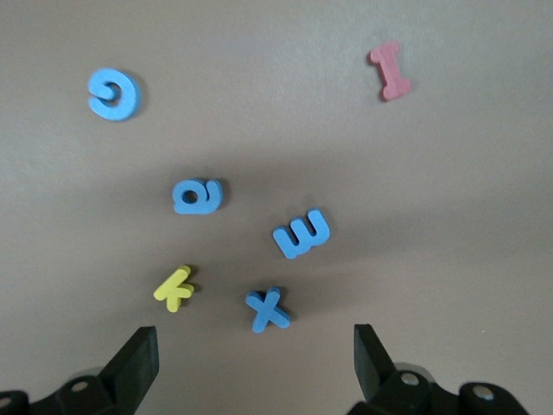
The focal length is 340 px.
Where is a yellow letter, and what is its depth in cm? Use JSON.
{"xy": [174, 288], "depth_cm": 25.0}
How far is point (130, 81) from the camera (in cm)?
21.2
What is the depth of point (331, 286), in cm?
25.0
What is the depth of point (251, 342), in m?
0.267
